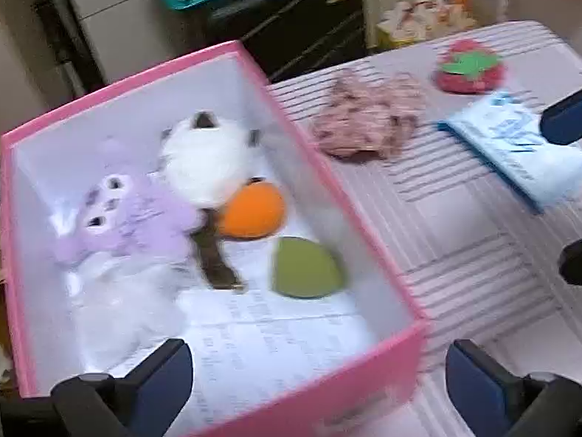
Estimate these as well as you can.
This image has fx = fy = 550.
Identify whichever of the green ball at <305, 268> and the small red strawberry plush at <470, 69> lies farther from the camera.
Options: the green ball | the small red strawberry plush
the small red strawberry plush
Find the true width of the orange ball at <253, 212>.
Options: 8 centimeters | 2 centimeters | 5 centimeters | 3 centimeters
5 centimeters
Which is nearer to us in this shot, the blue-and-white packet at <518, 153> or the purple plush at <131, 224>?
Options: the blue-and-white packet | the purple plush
the purple plush
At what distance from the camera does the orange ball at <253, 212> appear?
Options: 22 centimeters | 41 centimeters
41 centimeters
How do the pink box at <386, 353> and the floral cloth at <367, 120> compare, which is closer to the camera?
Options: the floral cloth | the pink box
the pink box
